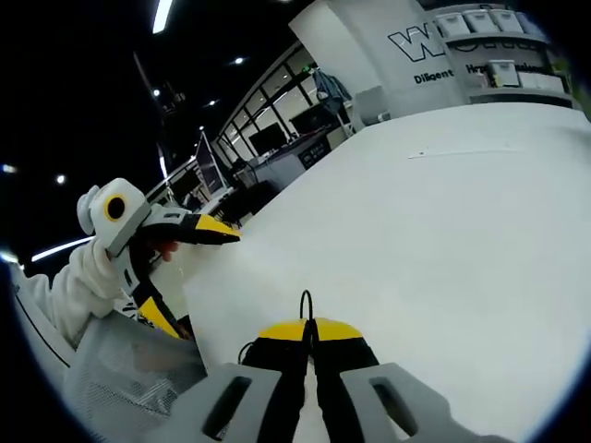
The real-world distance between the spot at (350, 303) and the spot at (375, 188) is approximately 25.3 cm.
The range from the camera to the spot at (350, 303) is 19.7 cm.
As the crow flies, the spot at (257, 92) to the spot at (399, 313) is 472.1 cm.
